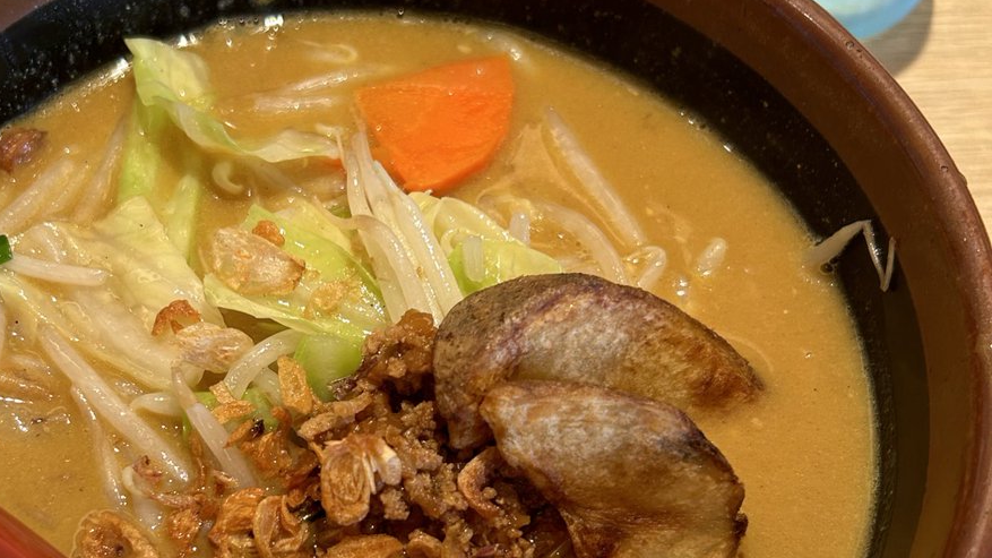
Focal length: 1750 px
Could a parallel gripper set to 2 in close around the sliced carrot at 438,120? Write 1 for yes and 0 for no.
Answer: 1
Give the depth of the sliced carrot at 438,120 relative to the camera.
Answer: 334 mm
